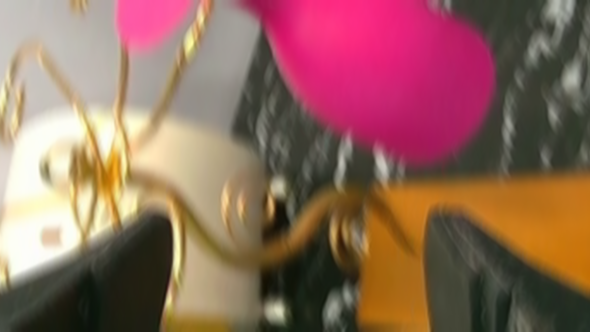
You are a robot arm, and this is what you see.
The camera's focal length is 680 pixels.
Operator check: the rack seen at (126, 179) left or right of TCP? Left
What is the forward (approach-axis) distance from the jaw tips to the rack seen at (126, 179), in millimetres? 113 mm
